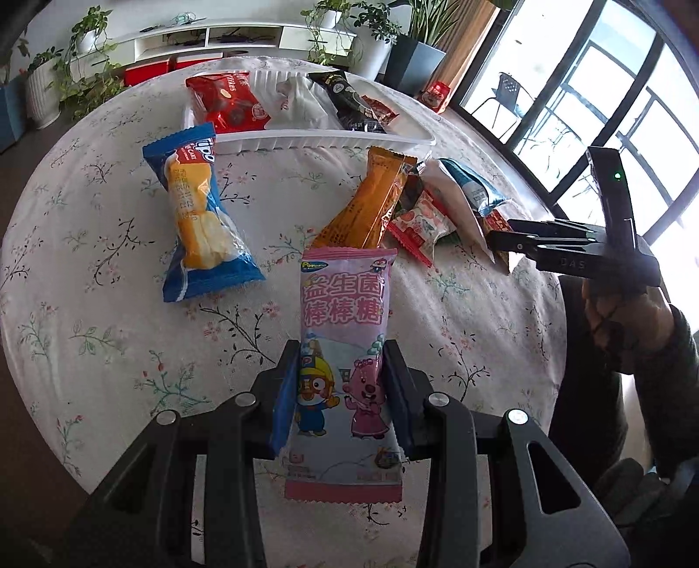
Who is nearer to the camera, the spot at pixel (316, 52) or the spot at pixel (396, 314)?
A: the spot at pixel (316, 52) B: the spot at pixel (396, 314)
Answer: B
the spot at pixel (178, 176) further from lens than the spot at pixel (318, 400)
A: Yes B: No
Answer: A
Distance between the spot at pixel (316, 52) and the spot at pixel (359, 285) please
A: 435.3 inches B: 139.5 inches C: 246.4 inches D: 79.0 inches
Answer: D
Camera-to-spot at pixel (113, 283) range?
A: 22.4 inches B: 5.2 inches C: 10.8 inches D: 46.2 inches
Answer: B
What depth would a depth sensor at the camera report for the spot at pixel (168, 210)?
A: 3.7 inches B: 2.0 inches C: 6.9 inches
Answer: C
